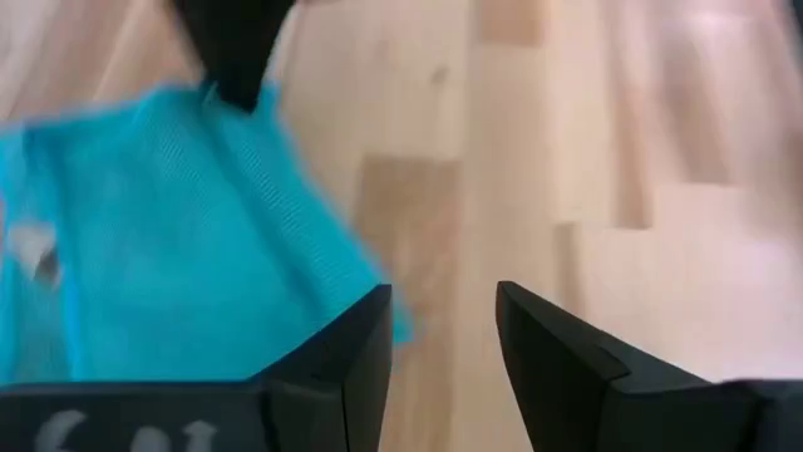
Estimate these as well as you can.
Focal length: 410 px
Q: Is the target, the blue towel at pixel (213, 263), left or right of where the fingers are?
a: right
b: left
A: b
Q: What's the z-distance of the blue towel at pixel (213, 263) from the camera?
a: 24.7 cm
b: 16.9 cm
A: b
